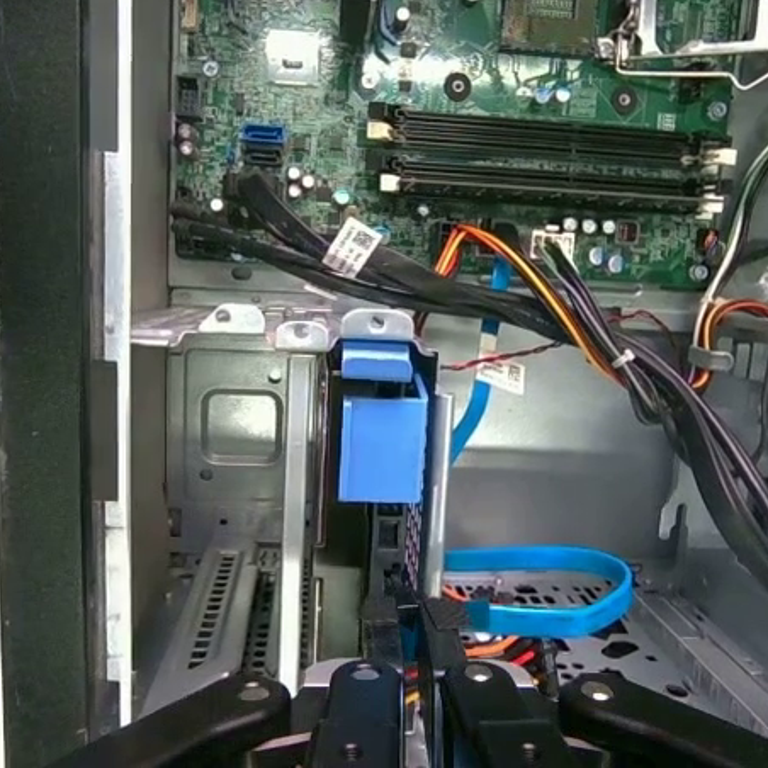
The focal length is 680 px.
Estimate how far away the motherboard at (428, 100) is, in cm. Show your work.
Physical size ≈ 24.2 cm
Endpoints: (176, 77), (724, 129)
Size in the image = √((724 − 176)² + (129 − 77)²) = 550 px
Depth = focal length × physical size ÷ size in the image = 680 × 24.2 ÷ 550 = 29.9 cm
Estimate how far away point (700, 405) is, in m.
0.252
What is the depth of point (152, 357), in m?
0.275
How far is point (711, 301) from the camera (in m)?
0.300
